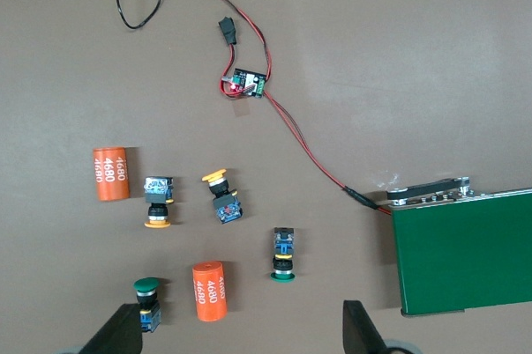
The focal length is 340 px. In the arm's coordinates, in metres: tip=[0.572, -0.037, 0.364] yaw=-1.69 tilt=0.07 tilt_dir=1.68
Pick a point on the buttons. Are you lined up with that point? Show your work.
Buttons: at (283, 251)
Where the gripper would land: (275, 195)
Error right in the picture: about 0.011 m
Error up in the picture: about -0.078 m
Picture right, in the arm's axes = (cos(yaw), sin(yaw)) = (cos(-1.69), sin(-1.69)) = (-0.119, -0.993)
Picture up, in the arm's axes = (-sin(yaw), cos(yaw)) = (0.993, -0.119)
Move = error right * picture right + error up * picture up = 0.011 * (-0.119, -0.993) + (-0.078) * (0.993, -0.119) = (-0.079, -0.002) m
New position = tip + move = (0.572, -0.037) + (-0.079, -0.002) = (0.493, -0.039) m
Distance to move = sqrt((-0.079)^2 + (-0.002)^2) = 0.079 m
Lined up (within 0.02 m)? 0.079 >= 0.02, so no
